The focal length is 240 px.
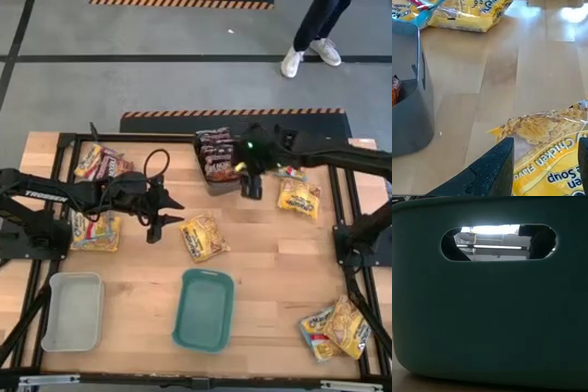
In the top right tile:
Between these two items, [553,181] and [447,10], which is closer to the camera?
[553,181]

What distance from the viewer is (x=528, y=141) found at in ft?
0.71

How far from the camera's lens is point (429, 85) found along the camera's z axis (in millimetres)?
311

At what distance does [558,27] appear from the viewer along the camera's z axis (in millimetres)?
416

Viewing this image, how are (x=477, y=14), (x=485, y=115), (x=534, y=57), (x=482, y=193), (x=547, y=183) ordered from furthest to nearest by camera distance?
(x=477, y=14) > (x=534, y=57) > (x=485, y=115) > (x=547, y=183) > (x=482, y=193)

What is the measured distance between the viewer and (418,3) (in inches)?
17.10

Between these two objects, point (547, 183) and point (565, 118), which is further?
point (565, 118)

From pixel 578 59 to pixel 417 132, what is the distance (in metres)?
0.25

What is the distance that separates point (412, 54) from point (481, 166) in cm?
28.4

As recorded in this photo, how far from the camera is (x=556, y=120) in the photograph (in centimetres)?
23.3

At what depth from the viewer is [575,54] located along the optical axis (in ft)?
1.19

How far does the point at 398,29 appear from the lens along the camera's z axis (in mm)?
306

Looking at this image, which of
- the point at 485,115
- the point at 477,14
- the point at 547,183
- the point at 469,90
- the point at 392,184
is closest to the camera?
the point at 547,183

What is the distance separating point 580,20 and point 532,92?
21.0cm

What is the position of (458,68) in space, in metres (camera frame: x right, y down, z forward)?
(-0.045, -0.042, 0.362)

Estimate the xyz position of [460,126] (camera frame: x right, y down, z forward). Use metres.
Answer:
(-0.033, 0.034, 0.289)

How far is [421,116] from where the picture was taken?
0.25 metres

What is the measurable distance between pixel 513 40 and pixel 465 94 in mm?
139

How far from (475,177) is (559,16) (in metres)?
0.43

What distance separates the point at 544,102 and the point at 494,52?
12.8 cm

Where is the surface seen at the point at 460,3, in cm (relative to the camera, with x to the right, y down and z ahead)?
(-4.9, -16.2, 42.7)

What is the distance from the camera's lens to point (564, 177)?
7.69 inches

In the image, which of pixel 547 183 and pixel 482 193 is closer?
pixel 482 193
